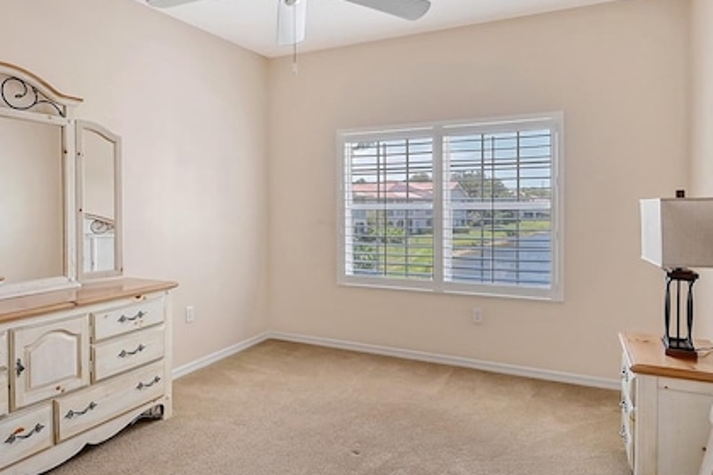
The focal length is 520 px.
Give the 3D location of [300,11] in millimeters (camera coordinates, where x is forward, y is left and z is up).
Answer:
(2446, 279, 1118)

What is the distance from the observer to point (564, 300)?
12.8 ft

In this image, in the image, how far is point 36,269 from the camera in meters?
2.84

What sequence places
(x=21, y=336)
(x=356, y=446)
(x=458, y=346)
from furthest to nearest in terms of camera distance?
(x=458, y=346)
(x=356, y=446)
(x=21, y=336)

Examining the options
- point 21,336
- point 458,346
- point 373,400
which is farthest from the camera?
point 458,346

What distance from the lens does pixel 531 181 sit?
395 cm

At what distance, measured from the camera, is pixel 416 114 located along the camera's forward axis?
430 cm

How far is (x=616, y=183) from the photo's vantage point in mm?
3702

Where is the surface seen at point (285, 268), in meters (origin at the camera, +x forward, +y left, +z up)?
(4.98, 0.70, -0.28)

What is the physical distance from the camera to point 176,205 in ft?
12.8

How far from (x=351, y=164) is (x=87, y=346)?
2661mm

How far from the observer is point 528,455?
112 inches

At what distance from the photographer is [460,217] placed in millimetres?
4224

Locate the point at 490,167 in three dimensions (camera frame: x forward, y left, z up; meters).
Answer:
(4.08, -1.05, 0.56)

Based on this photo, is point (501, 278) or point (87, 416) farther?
point (501, 278)

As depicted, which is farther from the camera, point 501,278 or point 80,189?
point 501,278

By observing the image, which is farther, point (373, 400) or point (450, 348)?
point (450, 348)

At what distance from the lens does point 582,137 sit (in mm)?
3764

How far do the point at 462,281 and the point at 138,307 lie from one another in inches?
96.5

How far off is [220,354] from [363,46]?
115 inches

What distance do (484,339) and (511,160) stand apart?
141cm

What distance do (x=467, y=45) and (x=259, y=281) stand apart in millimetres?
2798

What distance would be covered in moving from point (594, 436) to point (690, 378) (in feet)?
3.08
